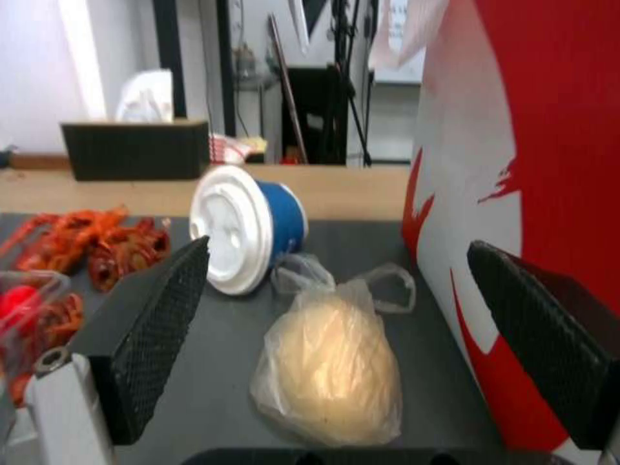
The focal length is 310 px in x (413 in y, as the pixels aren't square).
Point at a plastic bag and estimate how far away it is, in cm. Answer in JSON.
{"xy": [329, 368], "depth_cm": 17.4}
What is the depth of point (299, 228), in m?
0.356
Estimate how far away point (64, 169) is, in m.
0.634
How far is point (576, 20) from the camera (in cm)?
11.9
